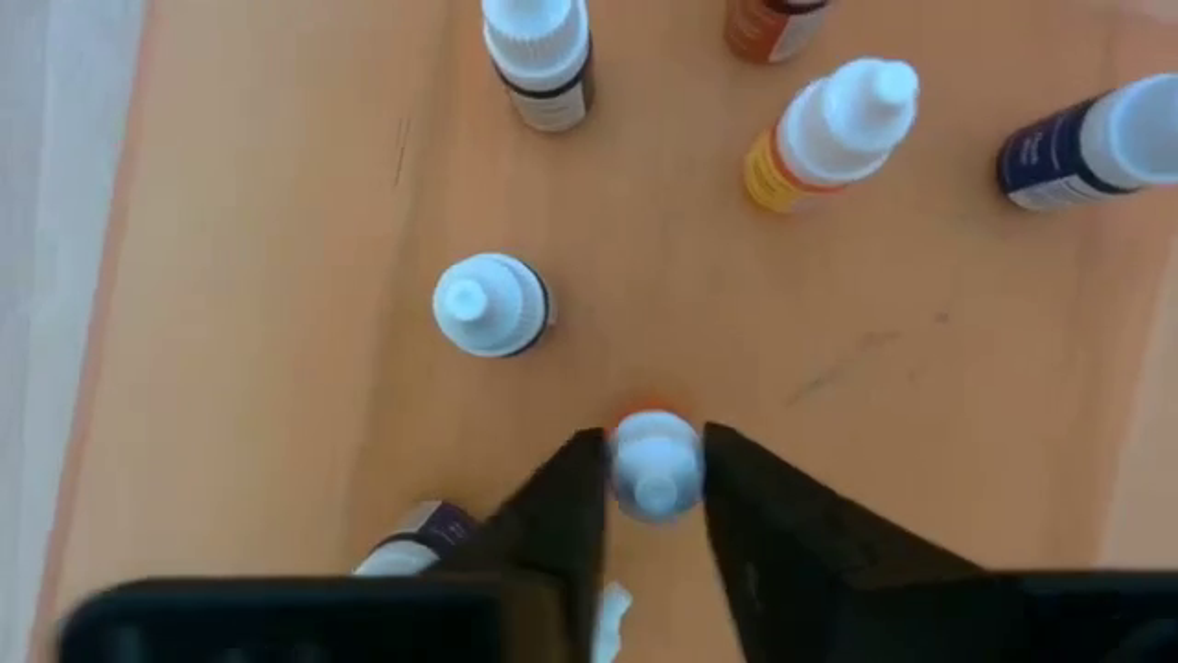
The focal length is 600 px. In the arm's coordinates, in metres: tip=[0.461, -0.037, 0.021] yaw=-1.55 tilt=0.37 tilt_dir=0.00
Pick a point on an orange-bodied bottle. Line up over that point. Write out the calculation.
Orange-bodied bottle: at (656, 459)
Going straight down, the gripper lands at: (649, 442)
Offset right in the picture ≈ 0.000 m
Offset up in the picture ≈ 0.000 m
Picture right, in the arm's axes = (cos(yaw), sin(yaw)) = (cos(-1.55), sin(-1.55)) = (0.021, -1.000)
Picture up, in the arm's axes = (-sin(yaw), cos(yaw)) = (1.000, 0.021)
Move = offset right × picture right + offset up × picture up = 0.000 × (0.021, -1.000) + 0.000 × (1.000, 0.021) = (0.000, 0.000) m
New position = tip + move = (0.461, -0.037) + (0.000, 0.000) = (0.461, -0.037) m
Length of the move = √(0.000² + 0.000²) = 0.000 m
Already lined up (within 0.02 m)? 0.000 < 0.02, so yes
